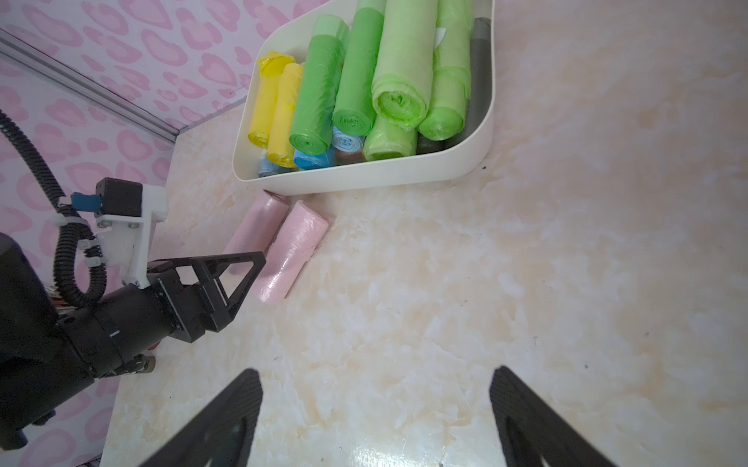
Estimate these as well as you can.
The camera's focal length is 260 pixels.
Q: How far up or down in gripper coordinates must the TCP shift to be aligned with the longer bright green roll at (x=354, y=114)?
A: 72 millimeters up.
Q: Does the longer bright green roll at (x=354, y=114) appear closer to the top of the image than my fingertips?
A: Yes.
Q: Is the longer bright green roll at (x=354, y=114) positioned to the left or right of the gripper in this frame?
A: Left.
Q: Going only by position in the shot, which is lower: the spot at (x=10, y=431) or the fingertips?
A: The spot at (x=10, y=431).
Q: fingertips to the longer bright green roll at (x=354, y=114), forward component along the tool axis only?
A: 221 millimeters.
